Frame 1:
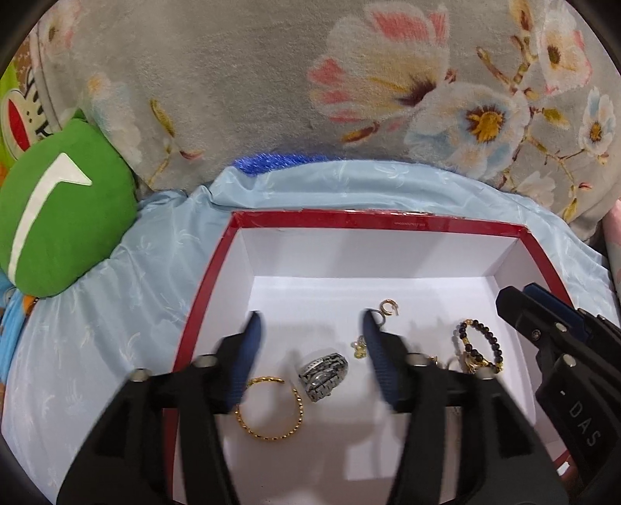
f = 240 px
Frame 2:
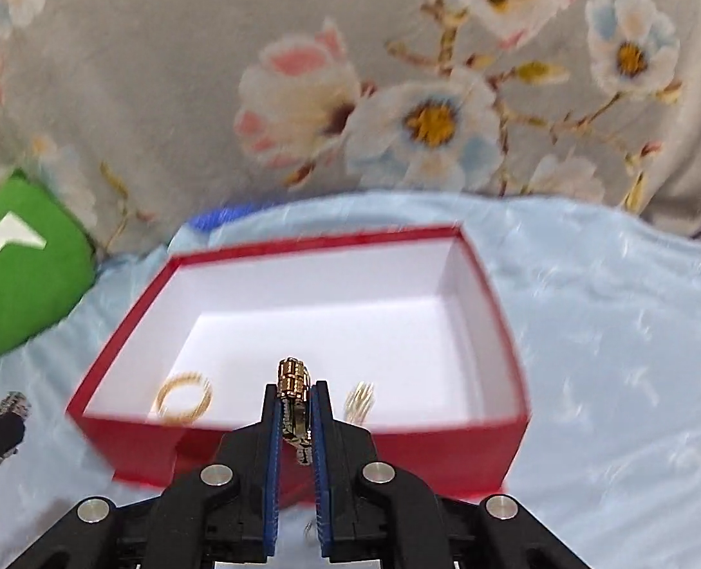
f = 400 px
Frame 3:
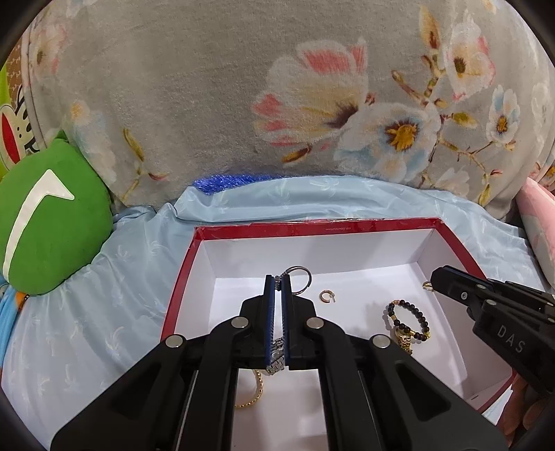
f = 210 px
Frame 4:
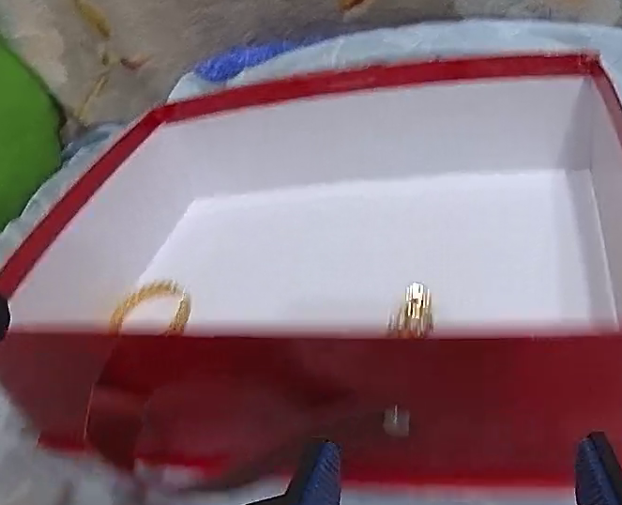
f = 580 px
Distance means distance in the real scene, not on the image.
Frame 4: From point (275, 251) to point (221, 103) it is 12.2 cm.
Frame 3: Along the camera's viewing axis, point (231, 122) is 30.0 cm out.
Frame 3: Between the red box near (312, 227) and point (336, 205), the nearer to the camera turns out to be the red box near (312, 227).
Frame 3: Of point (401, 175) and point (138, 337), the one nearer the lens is point (138, 337).
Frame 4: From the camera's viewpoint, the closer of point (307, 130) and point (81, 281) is point (81, 281).
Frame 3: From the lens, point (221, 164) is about 36.0 cm away.
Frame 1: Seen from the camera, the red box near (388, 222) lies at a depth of 20.6 cm.
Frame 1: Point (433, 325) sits 21.7 cm from the camera.
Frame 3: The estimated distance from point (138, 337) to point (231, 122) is 33.3 cm.
